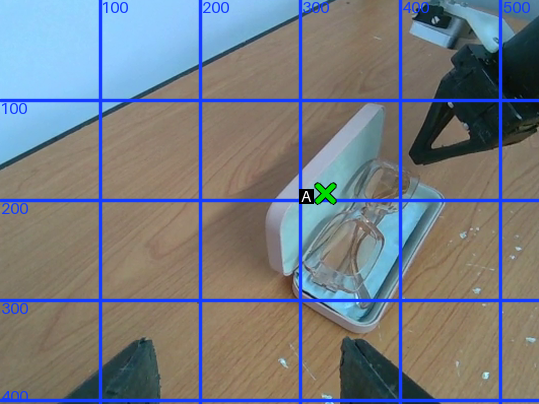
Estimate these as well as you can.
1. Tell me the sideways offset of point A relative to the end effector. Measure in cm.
Right by 5.8 cm
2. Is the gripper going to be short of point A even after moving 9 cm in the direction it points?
Yes
